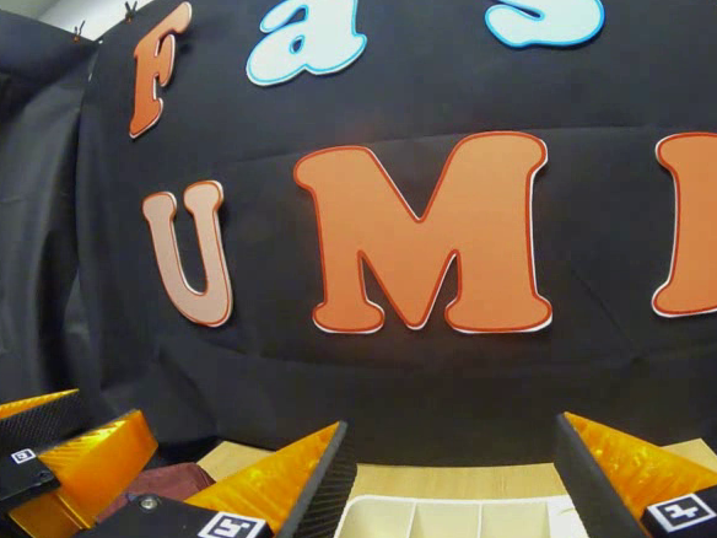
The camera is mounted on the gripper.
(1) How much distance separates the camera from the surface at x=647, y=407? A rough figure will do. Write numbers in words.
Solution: Fifty-five centimetres
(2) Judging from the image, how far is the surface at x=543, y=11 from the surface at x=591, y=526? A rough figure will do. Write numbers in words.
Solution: Seventy-three centimetres
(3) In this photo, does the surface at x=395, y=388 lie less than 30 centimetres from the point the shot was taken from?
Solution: No
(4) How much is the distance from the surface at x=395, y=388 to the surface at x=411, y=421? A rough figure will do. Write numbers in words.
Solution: Nine centimetres
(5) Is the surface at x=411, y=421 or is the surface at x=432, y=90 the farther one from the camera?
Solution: The surface at x=411, y=421
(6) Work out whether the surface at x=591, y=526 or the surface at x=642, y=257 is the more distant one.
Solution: The surface at x=642, y=257
